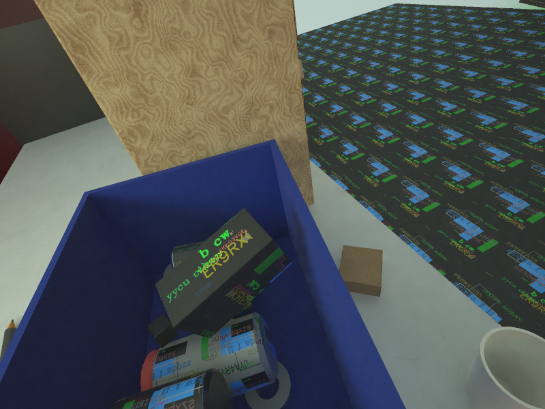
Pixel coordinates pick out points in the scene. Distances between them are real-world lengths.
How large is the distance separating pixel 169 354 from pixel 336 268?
0.240 meters

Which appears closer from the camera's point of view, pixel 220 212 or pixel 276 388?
pixel 276 388

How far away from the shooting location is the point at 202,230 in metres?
0.506

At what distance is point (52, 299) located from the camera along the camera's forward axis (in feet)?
0.968

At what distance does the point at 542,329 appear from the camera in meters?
0.896

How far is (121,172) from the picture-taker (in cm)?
90.1

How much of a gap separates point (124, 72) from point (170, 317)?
11.84 inches

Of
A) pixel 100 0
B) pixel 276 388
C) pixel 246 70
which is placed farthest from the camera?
pixel 246 70

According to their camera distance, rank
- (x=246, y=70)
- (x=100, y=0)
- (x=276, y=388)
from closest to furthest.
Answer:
(x=100, y=0) < (x=276, y=388) < (x=246, y=70)

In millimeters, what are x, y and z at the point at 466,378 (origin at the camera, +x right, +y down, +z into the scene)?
(239, 214, 340)

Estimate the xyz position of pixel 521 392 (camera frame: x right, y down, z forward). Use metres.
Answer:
(0.282, 0.213, 0.313)

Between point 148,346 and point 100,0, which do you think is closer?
point 100,0

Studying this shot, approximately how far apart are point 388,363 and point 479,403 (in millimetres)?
99

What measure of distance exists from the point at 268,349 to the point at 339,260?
22.3cm

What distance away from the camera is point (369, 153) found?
1.770m

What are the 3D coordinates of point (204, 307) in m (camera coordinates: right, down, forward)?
(-0.072, 0.109, 0.294)

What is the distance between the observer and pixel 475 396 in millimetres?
310

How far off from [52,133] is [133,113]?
1.246 meters

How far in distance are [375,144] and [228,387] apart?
178.9 cm

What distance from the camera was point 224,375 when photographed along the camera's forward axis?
1.030ft

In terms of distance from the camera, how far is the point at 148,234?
19.10 inches

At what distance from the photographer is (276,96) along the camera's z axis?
444 mm
